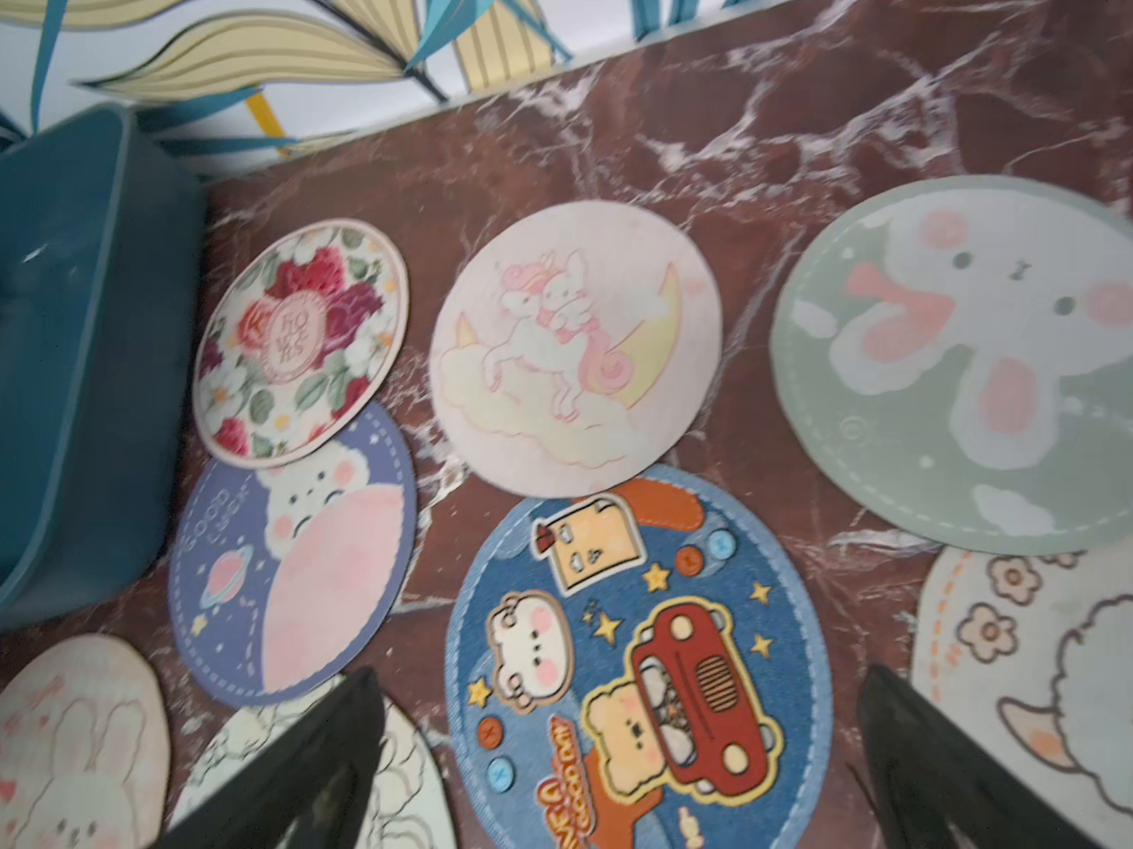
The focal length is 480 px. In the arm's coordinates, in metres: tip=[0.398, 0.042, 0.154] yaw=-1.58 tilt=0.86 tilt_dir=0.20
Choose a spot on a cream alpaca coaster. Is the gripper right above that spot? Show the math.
Cream alpaca coaster: pixel (1126, 661)
Going straight down, the gripper lands at: (688, 649)
Offset right in the image ≈ 0.165 m
Offset up in the image ≈ 0.000 m
Image right, in the arm's axes = (cos(yaw), sin(yaw)) = (cos(-1.58), sin(-1.58)) = (-0.009, -1.000)
Image up, in the arm's axes = (-sin(yaw), cos(yaw)) = (1.000, -0.009)
Move = offset right × image right + offset up × image up = 0.165 × (-0.009, -1.000) + 0.000 × (1.000, -0.009) = (-0.001, -0.165) m
Goal = tip + move = (0.398, 0.042) + (-0.001, -0.165) = (0.397, -0.123) m
Distance to move = √((-0.001)² + (-0.165)²) = 0.165 m
Lined up (within 0.02 m)? 0.165 ≥ 0.02, so no
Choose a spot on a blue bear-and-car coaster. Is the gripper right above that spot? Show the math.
Blue bear-and-car coaster: pixel (640, 661)
Going straight down, the gripper lands at: (688, 649)
Offset right in the image ≈ -0.023 m
Offset up in the image ≈ -0.005 m
Image right, in the arm's axes = (cos(yaw), sin(yaw)) = (cos(-1.58), sin(-1.58)) = (-0.009, -1.000)
Image up, in the arm's axes = (-sin(yaw), cos(yaw)) = (1.000, -0.009)
Move = offset right × image right + offset up × image up = -0.023 × (-0.009, -1.000) + (-0.005) × (1.000, -0.009) = (-0.005, 0.023) m
Goal = tip + move = (0.398, 0.042) + (-0.005, 0.023) = (0.393, 0.065) m
Distance to move = √((-0.005)² + 0.023²) = 0.024 m
Lined up (within 0.02 m)? 0.024 ≥ 0.02, so no
